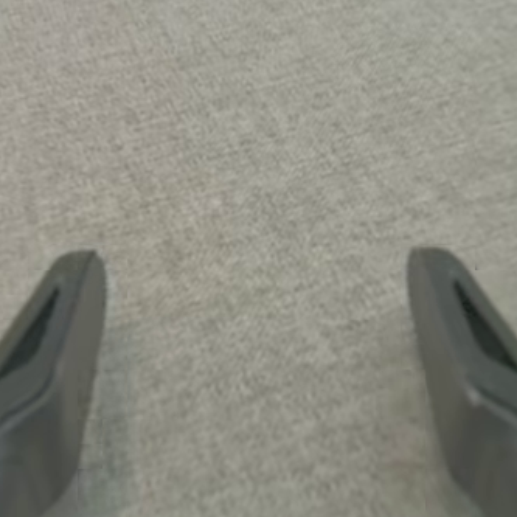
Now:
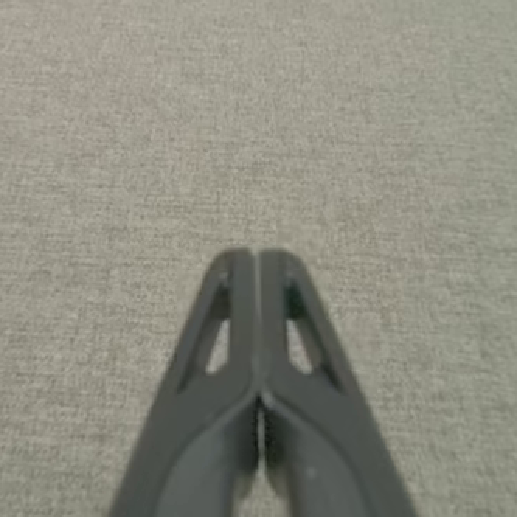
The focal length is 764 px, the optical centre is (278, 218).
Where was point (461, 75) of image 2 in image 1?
[46, 151]
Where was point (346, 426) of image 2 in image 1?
on the gripper
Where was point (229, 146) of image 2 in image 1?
out of view
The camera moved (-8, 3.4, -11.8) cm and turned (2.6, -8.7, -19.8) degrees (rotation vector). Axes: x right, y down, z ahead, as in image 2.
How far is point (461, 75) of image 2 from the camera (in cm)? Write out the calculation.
Same point in image 1: (46, 151)
Lens distortion: small
Without the rotation = (46, 151) rotated by (-2.6, 8.7, 19.8) degrees = (195, 134)
Disparity in x = 195 - 461 = -266 px
Pixels from centre = 195 - 278 = -83 px
Depth = (focal length * move right - pixels from centre * move ahead) / disparity = (764 * (-8) - (-83) * (-11.8)) / (-266) = (-6112 - 979.4) / (-266) = -7091.4 / (-266) = 26.7 cm
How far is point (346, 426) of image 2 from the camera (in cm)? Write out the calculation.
Same point in image 1: it moves with the camera, so can't triangulate
Depth by eye: about 7.4 cm
